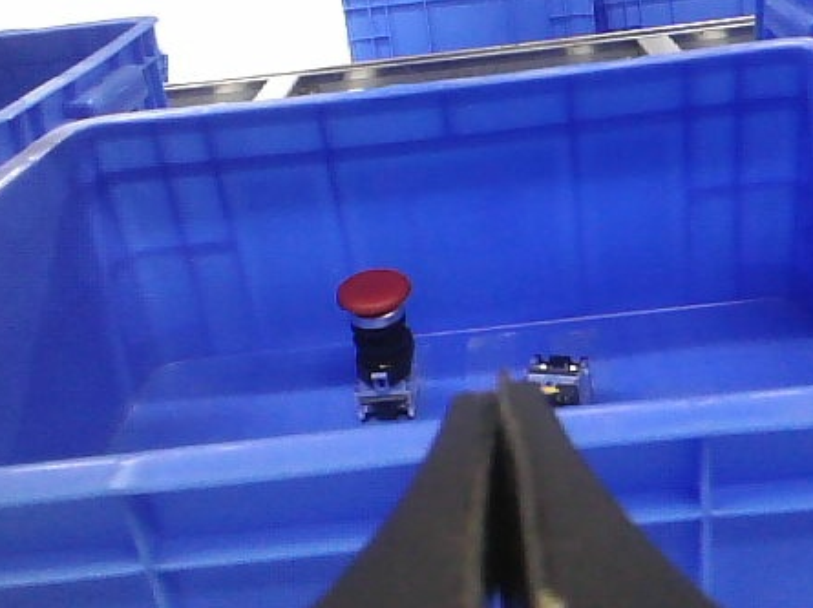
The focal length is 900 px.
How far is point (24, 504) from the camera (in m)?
0.211
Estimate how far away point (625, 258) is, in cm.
53.7
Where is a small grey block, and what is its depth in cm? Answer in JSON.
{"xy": [556, 377], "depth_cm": 45.0}
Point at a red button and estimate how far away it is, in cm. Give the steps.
Position in the image: (375, 294)
Endpoints: (337, 293), (411, 293)
Apparent size = 411 - 337 = 74 px
True size ≈ 3.9 cm
Distance from the camera = focal length · true size / apparent size = 900 · 3.9 / 74 = 47.4 cm
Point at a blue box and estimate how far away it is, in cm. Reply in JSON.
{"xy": [178, 466], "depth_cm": 21.6}
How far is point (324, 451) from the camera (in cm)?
21.6
